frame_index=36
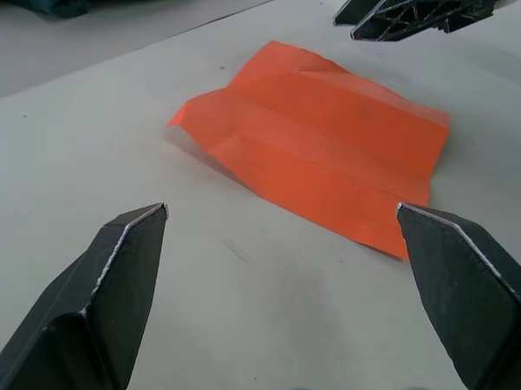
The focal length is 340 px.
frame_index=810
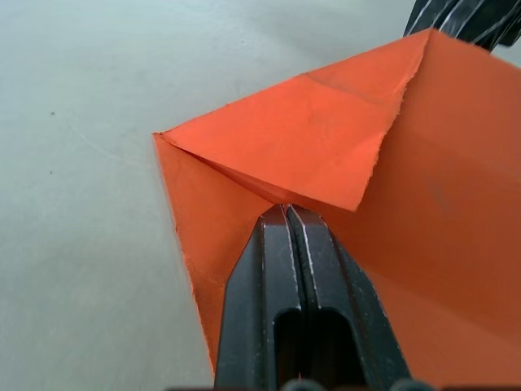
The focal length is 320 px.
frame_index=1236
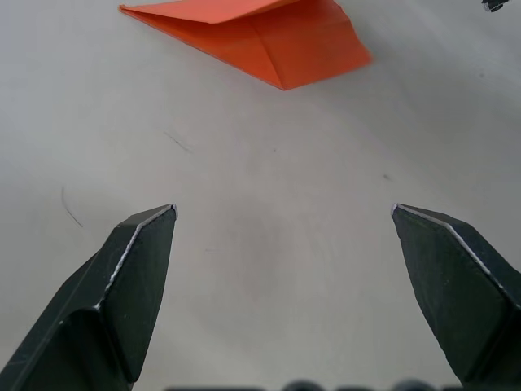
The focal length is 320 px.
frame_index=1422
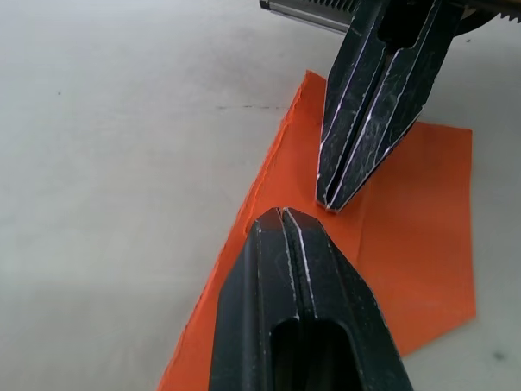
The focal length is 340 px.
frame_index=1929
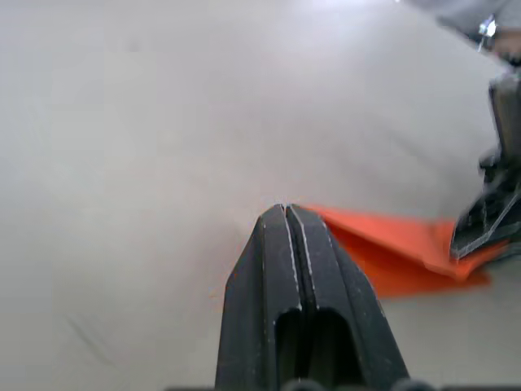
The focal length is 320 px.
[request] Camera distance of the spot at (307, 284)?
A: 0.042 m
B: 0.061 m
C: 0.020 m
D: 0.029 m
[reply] B
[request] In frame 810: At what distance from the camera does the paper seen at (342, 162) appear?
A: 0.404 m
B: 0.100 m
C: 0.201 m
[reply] B
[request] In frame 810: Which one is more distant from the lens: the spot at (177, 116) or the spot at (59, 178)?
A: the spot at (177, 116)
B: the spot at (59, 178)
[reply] A
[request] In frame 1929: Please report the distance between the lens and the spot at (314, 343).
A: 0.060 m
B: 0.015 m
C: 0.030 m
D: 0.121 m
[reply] A
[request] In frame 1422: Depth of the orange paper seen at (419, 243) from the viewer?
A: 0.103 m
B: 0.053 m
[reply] A
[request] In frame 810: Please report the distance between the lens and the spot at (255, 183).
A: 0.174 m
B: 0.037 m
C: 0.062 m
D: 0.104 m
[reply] D
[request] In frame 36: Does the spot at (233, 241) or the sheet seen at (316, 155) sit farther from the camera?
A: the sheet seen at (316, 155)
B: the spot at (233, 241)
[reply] A
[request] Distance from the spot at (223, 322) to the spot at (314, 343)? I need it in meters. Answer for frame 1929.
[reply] 0.018 m.
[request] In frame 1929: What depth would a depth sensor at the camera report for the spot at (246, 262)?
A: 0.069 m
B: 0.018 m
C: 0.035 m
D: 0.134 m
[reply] A
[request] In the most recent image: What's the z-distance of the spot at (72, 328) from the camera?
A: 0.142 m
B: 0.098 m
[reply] B
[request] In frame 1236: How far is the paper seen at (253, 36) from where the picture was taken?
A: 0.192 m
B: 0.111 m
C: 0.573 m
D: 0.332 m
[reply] A
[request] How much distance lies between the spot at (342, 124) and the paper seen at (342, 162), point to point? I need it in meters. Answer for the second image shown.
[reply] 0.013 m.
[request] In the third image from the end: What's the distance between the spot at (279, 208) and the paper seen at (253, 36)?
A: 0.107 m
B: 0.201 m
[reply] A
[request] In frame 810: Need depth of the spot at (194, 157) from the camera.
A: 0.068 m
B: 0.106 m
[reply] B
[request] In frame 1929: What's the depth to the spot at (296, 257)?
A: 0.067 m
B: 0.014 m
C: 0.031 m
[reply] A
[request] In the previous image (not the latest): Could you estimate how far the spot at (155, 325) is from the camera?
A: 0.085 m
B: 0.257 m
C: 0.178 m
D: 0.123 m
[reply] A
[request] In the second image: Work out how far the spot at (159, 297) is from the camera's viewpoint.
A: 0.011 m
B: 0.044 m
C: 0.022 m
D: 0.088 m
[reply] D
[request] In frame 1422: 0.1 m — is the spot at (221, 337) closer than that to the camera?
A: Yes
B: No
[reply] A
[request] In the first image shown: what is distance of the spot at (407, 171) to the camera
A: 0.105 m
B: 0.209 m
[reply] B
